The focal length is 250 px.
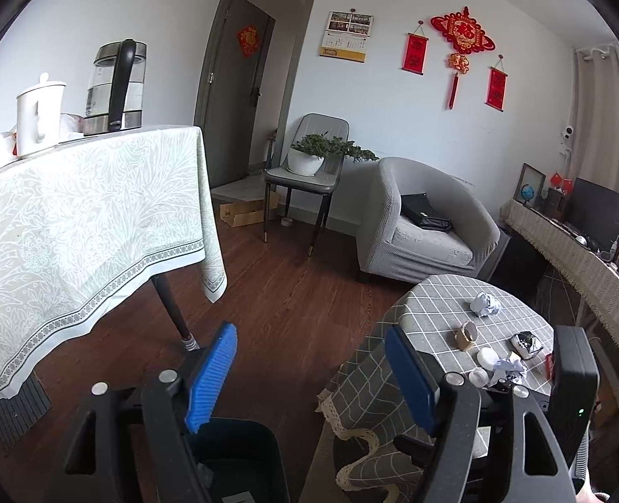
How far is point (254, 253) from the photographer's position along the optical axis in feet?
4.71

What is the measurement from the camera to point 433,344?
1.030 feet

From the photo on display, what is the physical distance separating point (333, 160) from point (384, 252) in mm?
741

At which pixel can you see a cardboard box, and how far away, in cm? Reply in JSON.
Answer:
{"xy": [245, 212], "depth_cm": 178.7}

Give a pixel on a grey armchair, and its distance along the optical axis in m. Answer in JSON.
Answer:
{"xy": [430, 245], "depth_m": 1.140}

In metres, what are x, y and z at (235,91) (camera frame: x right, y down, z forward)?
(-0.738, -1.605, 2.096)

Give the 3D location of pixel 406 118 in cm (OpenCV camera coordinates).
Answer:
(65.1, -89.8, 144.7)

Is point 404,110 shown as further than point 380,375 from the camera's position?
Yes

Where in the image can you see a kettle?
(115,88)

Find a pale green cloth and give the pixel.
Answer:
[84,218]

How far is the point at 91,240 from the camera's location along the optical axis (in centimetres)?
27.7

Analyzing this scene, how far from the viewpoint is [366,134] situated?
157.2 cm

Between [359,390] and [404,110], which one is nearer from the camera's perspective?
[359,390]

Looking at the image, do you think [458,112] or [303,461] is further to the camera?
[458,112]

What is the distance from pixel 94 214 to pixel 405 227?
47.56 inches

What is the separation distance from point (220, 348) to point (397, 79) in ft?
6.04

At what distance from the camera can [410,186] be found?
150.0cm

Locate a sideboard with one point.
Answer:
(580, 259)

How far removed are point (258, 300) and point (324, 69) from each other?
1.56 meters

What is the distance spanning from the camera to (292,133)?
5.582 ft

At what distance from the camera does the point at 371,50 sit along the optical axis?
4.238 ft

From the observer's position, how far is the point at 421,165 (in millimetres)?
1495

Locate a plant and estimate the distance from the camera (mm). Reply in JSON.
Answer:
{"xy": [307, 169], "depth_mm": 1456}
